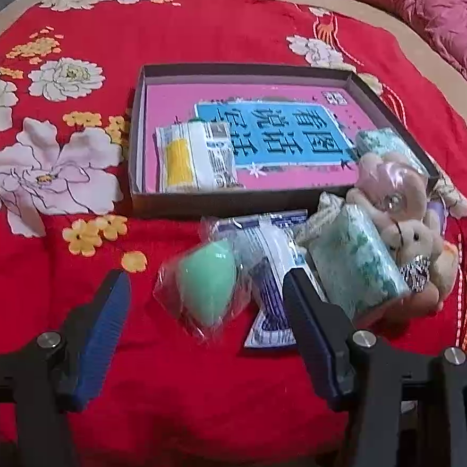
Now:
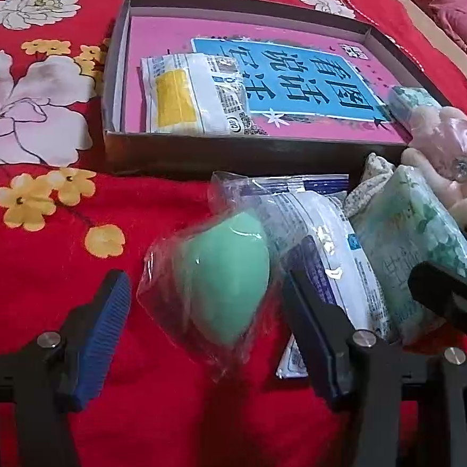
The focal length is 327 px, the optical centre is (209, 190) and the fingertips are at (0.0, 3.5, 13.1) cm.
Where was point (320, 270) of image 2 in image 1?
[271, 278]
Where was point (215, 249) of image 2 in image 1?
[198, 264]
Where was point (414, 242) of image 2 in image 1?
[349, 261]
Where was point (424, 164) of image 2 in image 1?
[362, 201]
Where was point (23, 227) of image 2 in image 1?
[81, 254]
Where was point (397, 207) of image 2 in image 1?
[339, 236]
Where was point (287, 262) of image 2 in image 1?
[253, 273]
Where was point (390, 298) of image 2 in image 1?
[332, 299]
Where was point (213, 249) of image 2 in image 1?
[196, 264]
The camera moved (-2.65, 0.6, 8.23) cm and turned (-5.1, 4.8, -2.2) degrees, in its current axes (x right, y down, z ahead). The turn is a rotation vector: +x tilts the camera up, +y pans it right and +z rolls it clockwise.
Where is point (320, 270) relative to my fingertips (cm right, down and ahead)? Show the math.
In image 1: (271, 278)
Lens distortion: small
With the camera's turn undone = (271, 278) rotated by (5.1, -4.8, 2.2) degrees = (239, 248)
Parallax in x = 239 − 320 = -81 px
Pixels from centre = 239 − 209 = 30 px
Depth = (focal length × move right − pixels from centre × move ahead) / parallax = (327 × (-2.65) − 30 × 8.23) / (-81) = (-866.55 − 246.9) / (-81) = -1113.45 / (-81) = 13.7 cm
Right of the camera ≈ 5.0 cm
Down from the camera ≈ 3.6 cm
Offset = (right, down, depth) − fingertips = (5.0, 3.6, 13.7) − (0.0, 3.5, 13.1) = (5.0, 0.1, 0.6) cm
Between the fingers? maybe
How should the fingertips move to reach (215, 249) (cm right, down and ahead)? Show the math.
In image 1: (198, 264)
Lens distortion: small
With the camera's turn undone = (198, 264) rotated by (5.1, -4.8, 2.2) degrees = (169, 233)
Parallax in x = 169 − 215 = -46 px
Pixels from centre = 169 − 209 = -40 px
Depth = (focal length × move right − pixels from centre × move ahead) / parallax = (327 × (-2.65) − (-40) × 8.23) / (-46) = (-866.55 − (-329.2)) / (-46) = -537.35 / (-46) = 11.7 cm
Right of the camera = (x − centre x) × depth / focal length = (215 − 209) × 11.7 / 327 = 0.2 cm
Down from the camera = (y − centre y) × depth / focal length = (249 − 190) × 11.7 / 327 = 2.1 cm
Offset = (right, down, depth) − fingertips = (0.2, 2.1, 11.7) − (0.0, 3.5, 13.1) = (0.2, -1.4, -1.4) cm
Between the fingers? maybe
